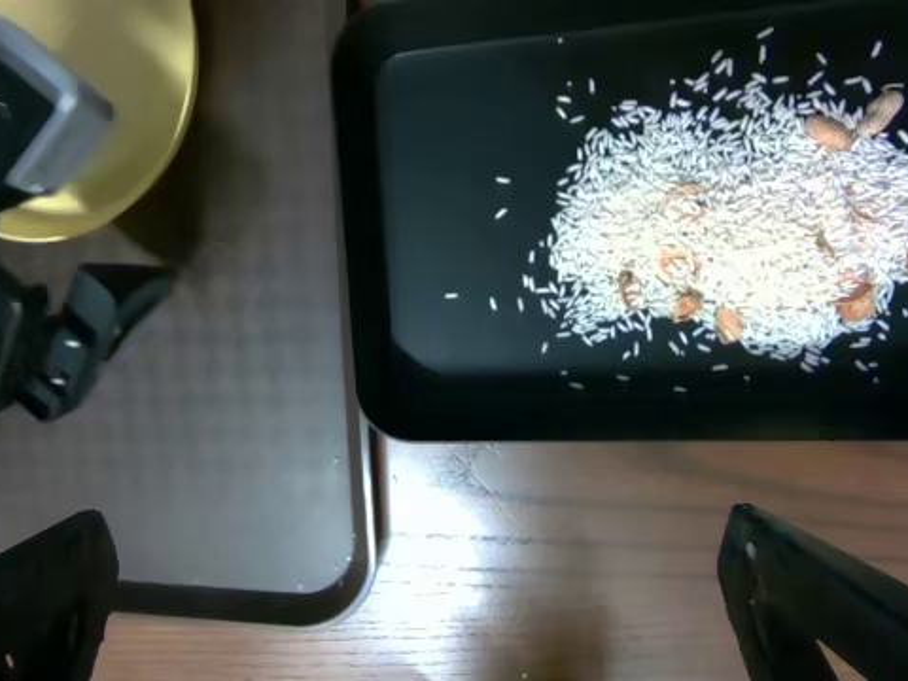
> Approach-axis distance from fingertips to the black tray near (454, 69), please. [mm] Answer in JSON.
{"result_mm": 236}
> Approach-axis distance from fingertips to the yellow plate near (122, 40), please. [mm] Answer in JSON.
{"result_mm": 269}
> Determine if the black tray near (454, 69) is positioned left of the end effector. Answer in JSON.
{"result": false}
> You're looking through the wrist camera. How would you move to aim straight at the yellow plate near (122, 40) in mm? Answer in JSON. Use signs: + is right and down.
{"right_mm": -145, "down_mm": -80}
